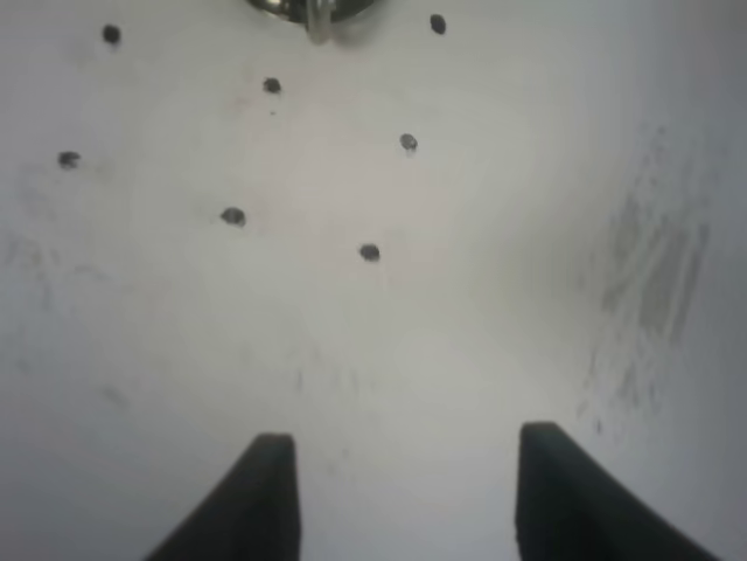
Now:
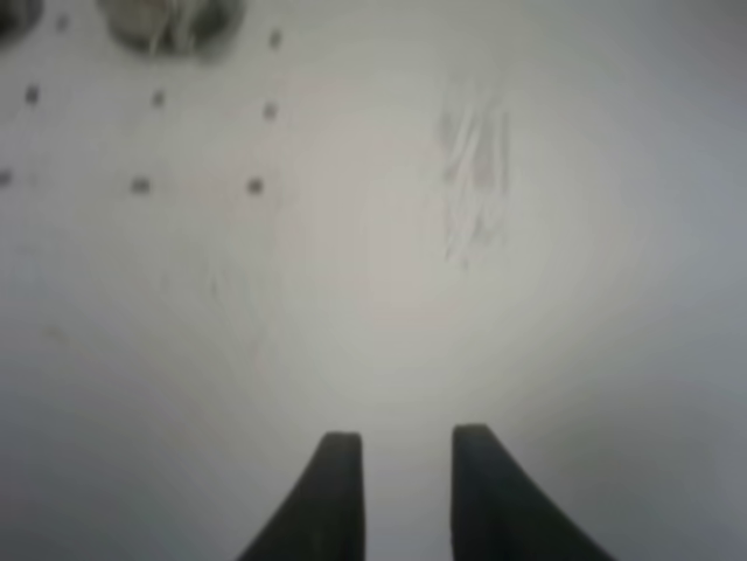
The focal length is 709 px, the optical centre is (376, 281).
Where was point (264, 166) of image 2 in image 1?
[385, 229]
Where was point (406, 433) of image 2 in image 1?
out of view
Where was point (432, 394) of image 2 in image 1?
out of view
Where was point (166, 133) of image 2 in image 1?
[275, 151]
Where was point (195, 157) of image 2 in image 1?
[305, 195]
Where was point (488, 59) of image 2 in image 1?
[708, 124]
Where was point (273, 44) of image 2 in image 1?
[433, 32]
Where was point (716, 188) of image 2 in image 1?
out of view
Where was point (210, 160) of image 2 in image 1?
[322, 205]
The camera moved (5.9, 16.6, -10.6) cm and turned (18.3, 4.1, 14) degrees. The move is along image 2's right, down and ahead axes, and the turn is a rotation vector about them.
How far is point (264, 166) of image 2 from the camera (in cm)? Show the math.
In image 1: (385, 229)
Lens distortion: small
Corrected for the turn = (385, 229) rotated by (-18.3, -4.1, -14) degrees = (349, 463)
Disparity in y = 463 - 166 = 297 px
Pixels from centre = 463 - 281 = 182 px
Depth = (focal length · move down - pixels from centre · move ahead) / disparity = (709 · 16.6 - 182 · (-10.6)) / 297 = (11769.4 - (-1929.2)) / 297 = 13698.6 / 297 = 46.1 cm
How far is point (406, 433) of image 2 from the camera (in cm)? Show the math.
In image 1: out of view, so can't triangulate
Depth by eye ≈ 37.6 cm
